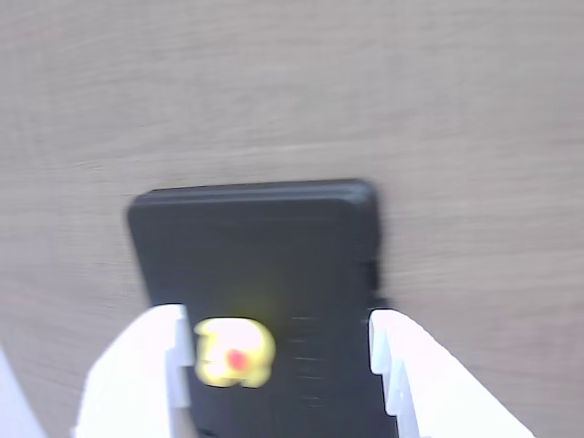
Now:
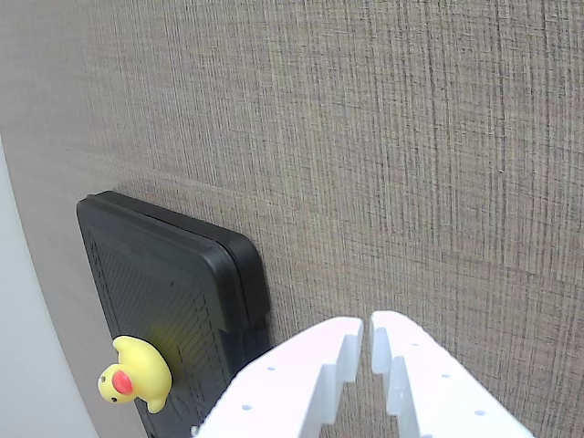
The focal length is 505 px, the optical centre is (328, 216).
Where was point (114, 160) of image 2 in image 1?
[164, 155]
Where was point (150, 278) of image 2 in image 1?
[256, 248]
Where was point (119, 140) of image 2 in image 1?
[176, 132]
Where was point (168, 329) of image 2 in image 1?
[276, 295]
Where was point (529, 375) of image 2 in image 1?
out of view
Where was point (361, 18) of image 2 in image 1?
out of view
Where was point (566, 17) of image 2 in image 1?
out of view
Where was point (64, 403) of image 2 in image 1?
out of view
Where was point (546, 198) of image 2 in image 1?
out of view
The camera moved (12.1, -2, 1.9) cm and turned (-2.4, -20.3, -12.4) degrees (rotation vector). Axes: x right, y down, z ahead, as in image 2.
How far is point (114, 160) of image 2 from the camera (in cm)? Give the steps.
Same point in image 1: (164, 155)
Lens distortion: too large to triangulate
Estimated depth ≈ 22.9 cm
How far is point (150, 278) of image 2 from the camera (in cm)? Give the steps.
Same point in image 1: (256, 248)
Lens distortion: too large to triangulate
Estimated depth ≈ 20.0 cm
